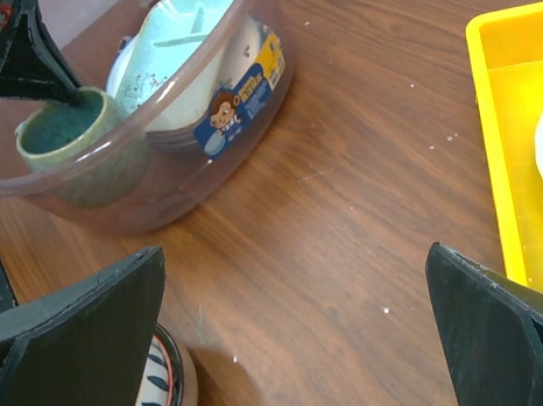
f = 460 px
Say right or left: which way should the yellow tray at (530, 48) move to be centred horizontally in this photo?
Left

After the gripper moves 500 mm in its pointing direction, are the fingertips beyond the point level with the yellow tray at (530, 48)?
Yes

